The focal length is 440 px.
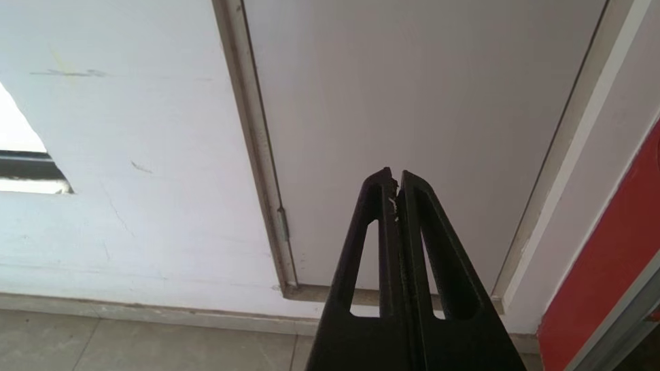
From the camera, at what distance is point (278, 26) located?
65.5cm

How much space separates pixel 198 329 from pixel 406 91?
0.940 metres

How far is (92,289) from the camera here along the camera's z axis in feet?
4.049

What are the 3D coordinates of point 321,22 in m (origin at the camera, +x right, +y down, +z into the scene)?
(-0.010, -0.232, 0.640)

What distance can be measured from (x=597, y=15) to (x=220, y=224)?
76.2 centimetres

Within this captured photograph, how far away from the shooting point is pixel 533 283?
954 millimetres

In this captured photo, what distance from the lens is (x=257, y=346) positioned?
4.021ft

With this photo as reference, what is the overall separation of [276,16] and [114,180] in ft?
1.605

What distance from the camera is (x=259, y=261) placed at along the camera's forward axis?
103.3 centimetres

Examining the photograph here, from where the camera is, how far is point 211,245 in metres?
1.011

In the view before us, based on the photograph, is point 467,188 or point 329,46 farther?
point 467,188

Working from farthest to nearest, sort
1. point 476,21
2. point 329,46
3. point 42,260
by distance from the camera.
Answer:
1. point 42,260
2. point 329,46
3. point 476,21

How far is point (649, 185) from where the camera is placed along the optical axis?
0.635m

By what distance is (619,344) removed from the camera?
752 millimetres

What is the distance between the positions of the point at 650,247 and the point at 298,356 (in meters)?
0.881

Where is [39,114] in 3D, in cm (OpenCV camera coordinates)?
(-50.4, -12.3, 80.2)

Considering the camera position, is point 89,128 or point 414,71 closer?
point 414,71

